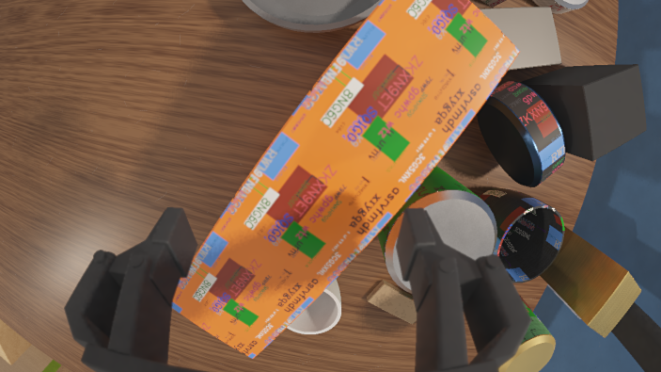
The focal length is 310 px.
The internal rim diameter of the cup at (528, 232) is 6.6 centimetres.
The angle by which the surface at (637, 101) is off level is 0 degrees.
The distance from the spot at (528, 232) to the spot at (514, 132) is 12.3 centimetres.
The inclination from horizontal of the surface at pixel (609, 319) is 0 degrees.
